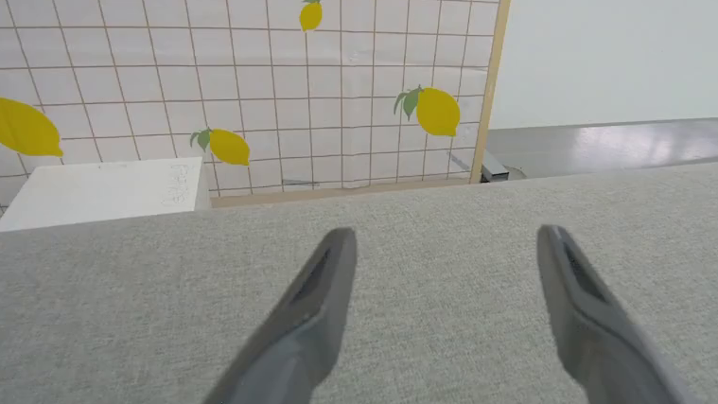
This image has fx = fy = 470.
Can you see whether point (x=626, y=287) or point (x=160, y=104) is farther from the camera? Tell me briefly. Answer: Point (x=160, y=104), by depth.
distance camera point (x=586, y=71)
Tell me briefly. Answer: 39 inches or so.
Verify: point (x=66, y=345) has smaller depth from the camera than point (x=46, y=141). Answer: yes
What depth would a depth sensor at the camera report for point (x=242, y=258)? Answer in a sentence. Answer: Point (x=242, y=258) sits about 9 inches away.
Checking: how far is point (x=279, y=122) from my camera right now? Answer in a sentence. Answer: Point (x=279, y=122) sits about 29 inches away.
What is the distance between point (x=160, y=104) and point (x=242, y=258), measured point to point? Answer in a sentence. Answer: That's roughly 22 inches.
